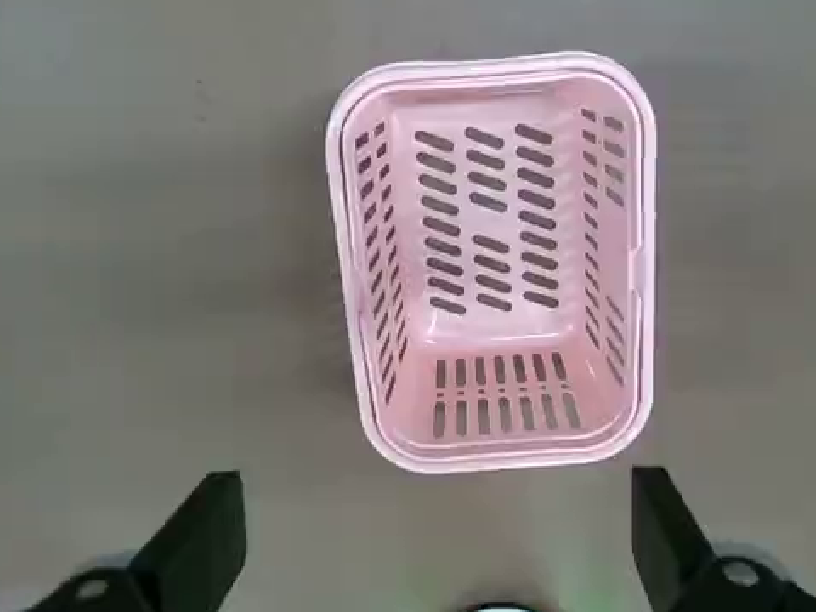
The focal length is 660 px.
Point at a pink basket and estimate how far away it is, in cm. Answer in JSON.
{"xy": [495, 181], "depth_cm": 55.6}
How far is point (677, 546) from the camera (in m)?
0.105
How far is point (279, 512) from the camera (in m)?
0.642
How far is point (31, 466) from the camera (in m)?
0.619
